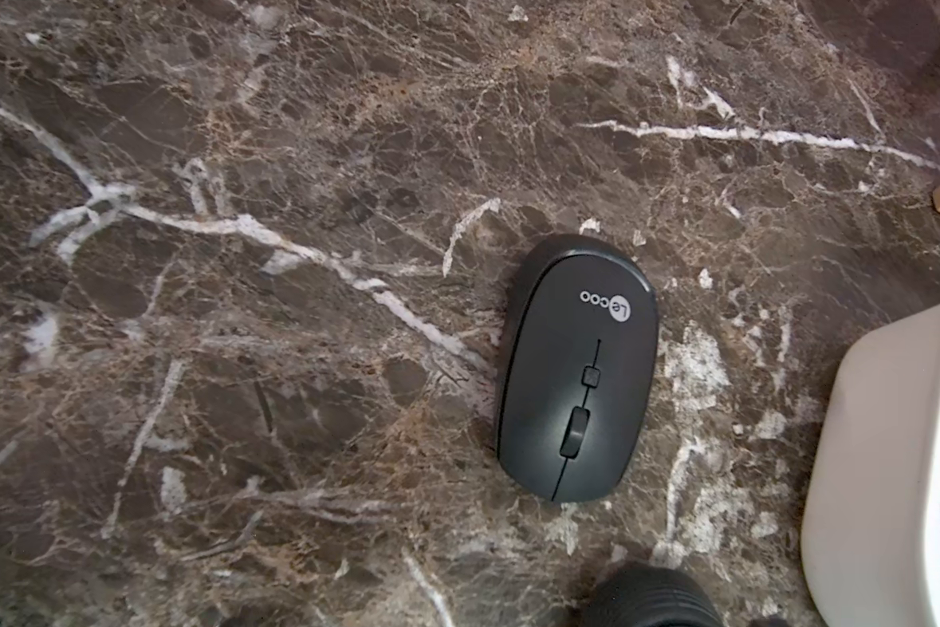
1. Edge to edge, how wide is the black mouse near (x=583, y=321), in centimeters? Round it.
6 centimeters
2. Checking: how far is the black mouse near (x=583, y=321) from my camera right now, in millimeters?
192 millimeters
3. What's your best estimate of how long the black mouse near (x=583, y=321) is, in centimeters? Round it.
9 centimeters
